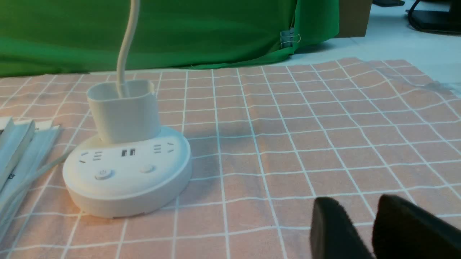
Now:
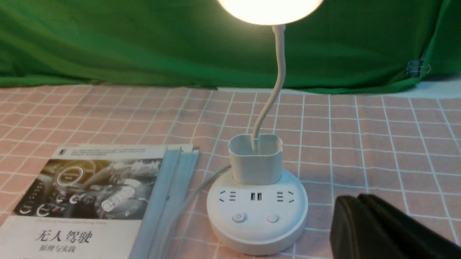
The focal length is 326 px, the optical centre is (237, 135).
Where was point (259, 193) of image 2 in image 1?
[132, 149]
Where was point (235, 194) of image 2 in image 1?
[100, 154]
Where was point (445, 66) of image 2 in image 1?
[313, 35]
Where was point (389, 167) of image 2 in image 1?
[273, 117]
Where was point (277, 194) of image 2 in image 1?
[154, 147]
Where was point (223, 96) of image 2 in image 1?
[95, 79]
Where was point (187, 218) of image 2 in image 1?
[39, 194]
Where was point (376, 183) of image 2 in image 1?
[262, 131]
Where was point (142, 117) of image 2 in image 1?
out of view
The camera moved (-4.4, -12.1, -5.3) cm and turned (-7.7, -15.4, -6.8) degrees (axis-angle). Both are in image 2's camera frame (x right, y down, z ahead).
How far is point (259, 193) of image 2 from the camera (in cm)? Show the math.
Match in image 1: (132, 149)
Lens distortion: small
With the camera's turn undone = (132, 149) rotated by (7.7, 15.4, 6.8) degrees = (224, 98)
Disparity in y = 98 - 193 = -95 px
Pixels from centre = 98 - 135 = -37 px
Depth = (focal length × move down - pixels from centre × move ahead) / disparity = (326 × (-12.1) - (-37) × (-5.3)) / (-95) = (-3944.6 - 196.1) / (-95) = -4140.7 / (-95) = 43.6 cm
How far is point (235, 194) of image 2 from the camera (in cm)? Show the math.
Match in image 1: (100, 154)
Lens distortion: small
With the camera's turn undone = (100, 154) rotated by (7.7, 15.4, 6.8) degrees = (196, 100)
Disparity in y = 100 - 194 = -94 px
Pixels from centre = 100 - 135 = -35 px
Depth = (focal length × move down - pixels from centre × move ahead) / disparity = (326 × (-12.1) - (-35) × (-5.3)) / (-94) = (-3944.6 - 185.5) / (-94) = -4130.1 / (-94) = 43.9 cm
